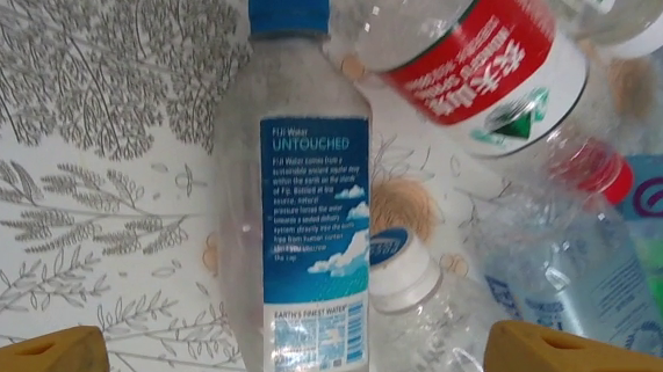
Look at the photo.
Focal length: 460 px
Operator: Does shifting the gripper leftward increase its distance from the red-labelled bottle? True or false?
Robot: true
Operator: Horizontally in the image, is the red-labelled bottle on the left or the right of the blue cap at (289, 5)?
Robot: right
